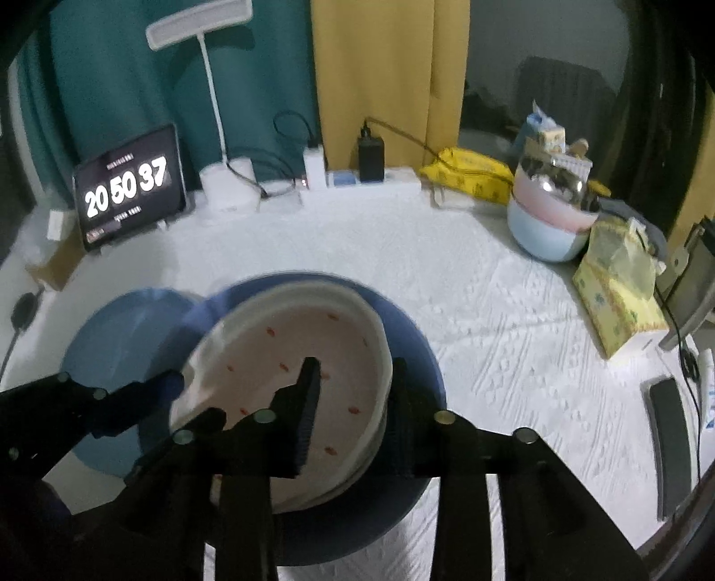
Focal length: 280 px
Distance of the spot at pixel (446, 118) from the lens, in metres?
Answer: 0.349 metres
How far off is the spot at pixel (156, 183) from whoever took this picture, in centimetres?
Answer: 35.5 centimetres
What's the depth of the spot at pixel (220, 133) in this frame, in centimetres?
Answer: 34.0 centimetres
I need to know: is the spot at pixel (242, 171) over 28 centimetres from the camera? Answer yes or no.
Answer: yes
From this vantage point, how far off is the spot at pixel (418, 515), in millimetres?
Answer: 133 millimetres
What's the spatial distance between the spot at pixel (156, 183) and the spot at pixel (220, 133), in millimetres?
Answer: 146 millimetres
